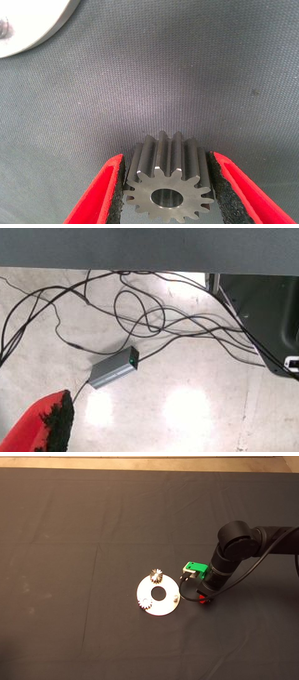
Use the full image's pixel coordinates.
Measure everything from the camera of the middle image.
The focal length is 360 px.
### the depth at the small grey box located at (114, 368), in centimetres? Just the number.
137.3

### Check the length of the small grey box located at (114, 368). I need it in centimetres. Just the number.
23.5

